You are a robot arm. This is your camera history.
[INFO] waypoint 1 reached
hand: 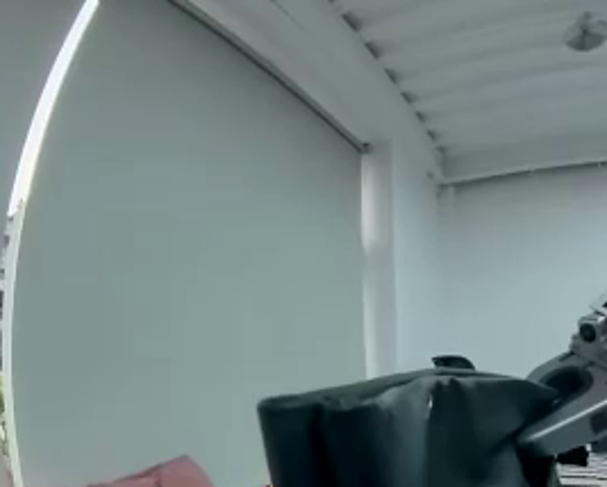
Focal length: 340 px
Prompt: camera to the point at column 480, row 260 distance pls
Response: ~8.3 feet

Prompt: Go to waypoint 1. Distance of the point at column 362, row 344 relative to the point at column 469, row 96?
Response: ~5.9 feet

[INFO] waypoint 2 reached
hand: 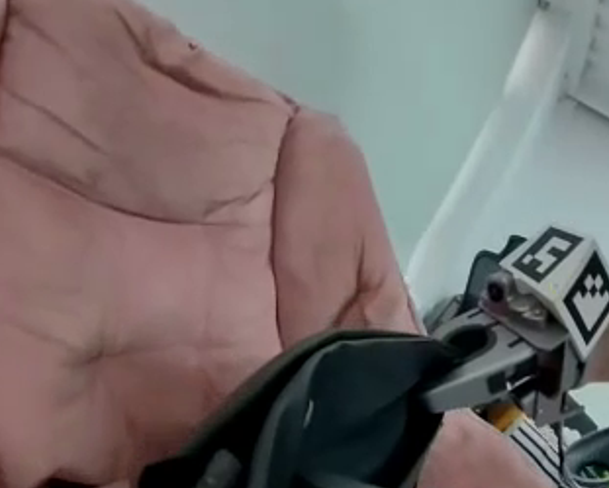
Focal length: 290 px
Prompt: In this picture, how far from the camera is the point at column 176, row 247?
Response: ~1.0 feet

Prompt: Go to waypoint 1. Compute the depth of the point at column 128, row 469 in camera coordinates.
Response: ~2.9 feet

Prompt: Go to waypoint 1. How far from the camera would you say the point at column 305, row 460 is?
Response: ~0.2 feet

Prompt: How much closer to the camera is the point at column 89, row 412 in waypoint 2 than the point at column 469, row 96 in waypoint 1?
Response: 6.6 feet

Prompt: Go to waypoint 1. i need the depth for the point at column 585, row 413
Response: ~0.6 feet

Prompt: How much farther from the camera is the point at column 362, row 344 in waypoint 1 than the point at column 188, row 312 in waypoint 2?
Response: 5.5 feet

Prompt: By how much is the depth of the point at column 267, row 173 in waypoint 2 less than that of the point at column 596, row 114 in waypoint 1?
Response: 5.0 feet

